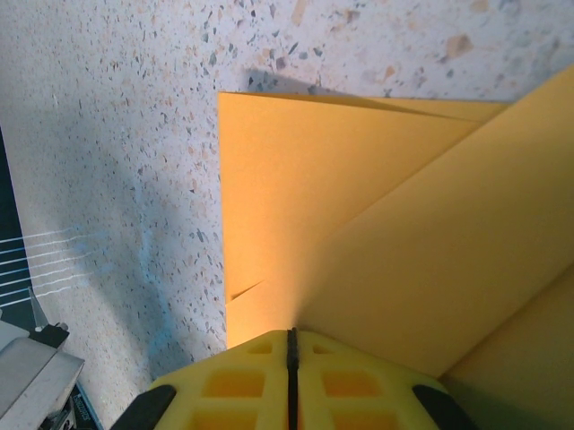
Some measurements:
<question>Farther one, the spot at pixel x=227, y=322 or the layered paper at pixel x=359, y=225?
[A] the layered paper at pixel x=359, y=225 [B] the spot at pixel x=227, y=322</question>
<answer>[B]</answer>
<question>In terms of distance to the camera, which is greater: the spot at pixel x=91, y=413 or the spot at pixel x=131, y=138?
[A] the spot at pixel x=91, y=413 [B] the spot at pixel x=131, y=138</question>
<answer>[A]</answer>
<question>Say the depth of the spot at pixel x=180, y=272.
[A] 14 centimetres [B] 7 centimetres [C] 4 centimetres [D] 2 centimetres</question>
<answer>[A]</answer>
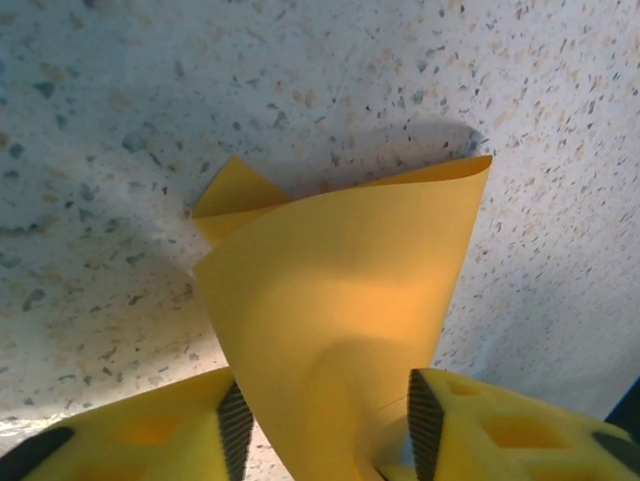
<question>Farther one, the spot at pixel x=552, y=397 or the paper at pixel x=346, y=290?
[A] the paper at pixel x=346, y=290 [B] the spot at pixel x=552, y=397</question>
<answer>[B]</answer>
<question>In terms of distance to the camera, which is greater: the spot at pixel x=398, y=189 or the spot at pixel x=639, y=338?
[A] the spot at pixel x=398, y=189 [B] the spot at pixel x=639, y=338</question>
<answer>[B]</answer>
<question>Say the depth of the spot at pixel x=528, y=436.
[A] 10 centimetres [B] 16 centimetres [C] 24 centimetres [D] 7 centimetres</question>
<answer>[D]</answer>
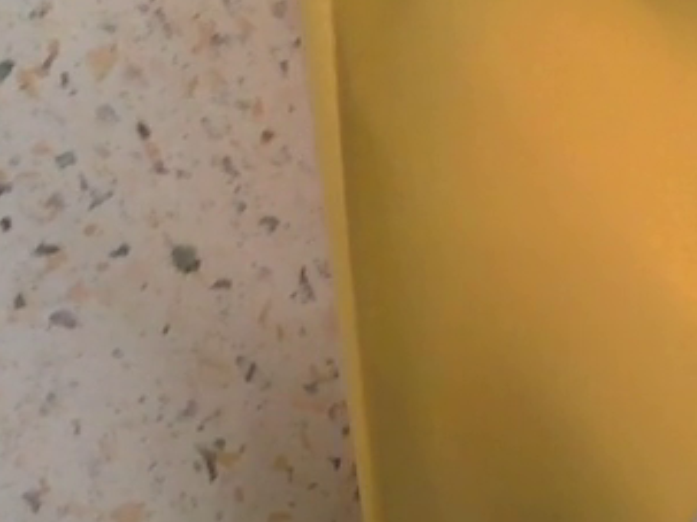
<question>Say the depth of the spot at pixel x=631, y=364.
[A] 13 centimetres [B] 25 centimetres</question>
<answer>[A]</answer>
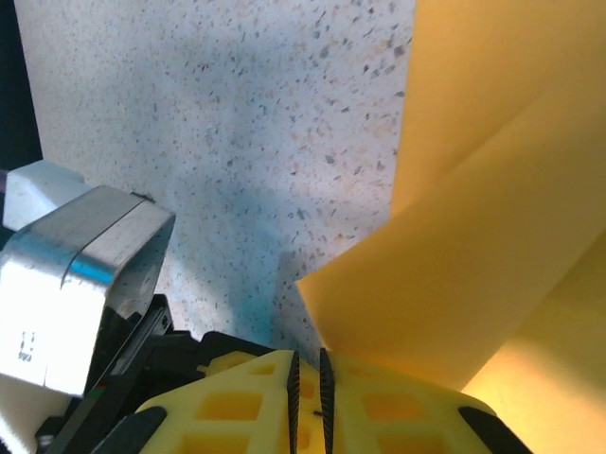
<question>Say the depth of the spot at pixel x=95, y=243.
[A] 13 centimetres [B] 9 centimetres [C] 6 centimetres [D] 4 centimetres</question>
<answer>[B]</answer>
